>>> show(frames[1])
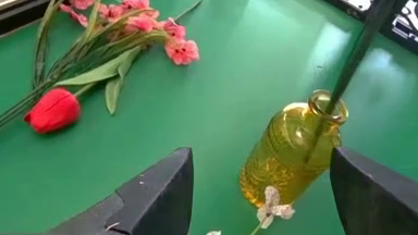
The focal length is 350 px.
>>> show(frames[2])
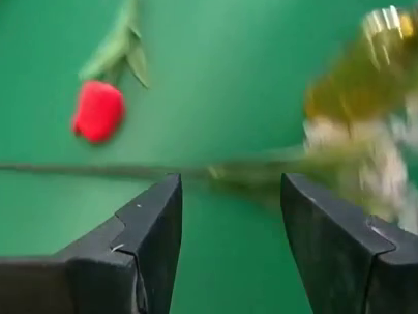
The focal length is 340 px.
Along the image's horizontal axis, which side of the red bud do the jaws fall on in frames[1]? right
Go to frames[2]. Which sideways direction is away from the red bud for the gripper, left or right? right
